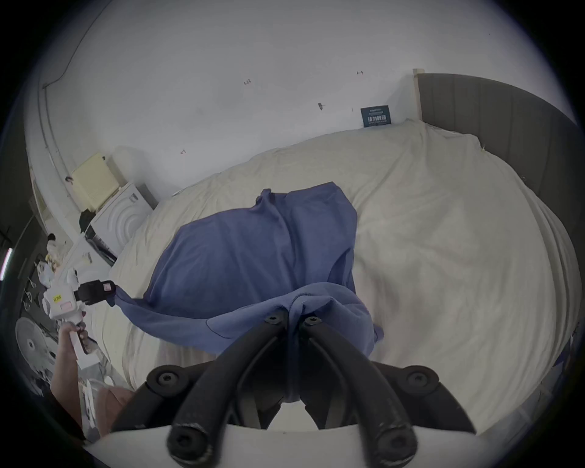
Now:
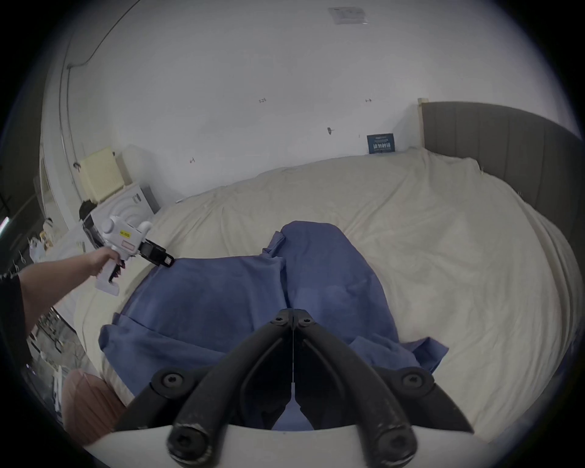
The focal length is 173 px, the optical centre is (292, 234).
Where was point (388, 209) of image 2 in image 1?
[381, 195]
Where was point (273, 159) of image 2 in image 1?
[265, 141]
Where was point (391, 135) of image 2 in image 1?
[386, 107]
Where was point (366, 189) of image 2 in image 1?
[359, 172]
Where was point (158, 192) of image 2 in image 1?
[154, 187]
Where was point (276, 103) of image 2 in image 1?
[261, 83]
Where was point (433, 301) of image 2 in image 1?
[422, 300]
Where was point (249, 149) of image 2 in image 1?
[238, 133]
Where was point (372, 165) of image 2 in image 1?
[367, 141]
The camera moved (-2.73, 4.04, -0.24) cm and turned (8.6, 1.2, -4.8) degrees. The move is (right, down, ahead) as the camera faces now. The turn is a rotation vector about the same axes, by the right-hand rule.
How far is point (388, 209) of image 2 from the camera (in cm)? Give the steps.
In image 1: (381, 195)
Lens distortion: too large to triangulate
Depth by eye ~ 35.6 cm
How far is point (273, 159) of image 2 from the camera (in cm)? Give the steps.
In image 1: (265, 141)
Lens distortion: too large to triangulate
Depth by eye ~ 103.2 cm
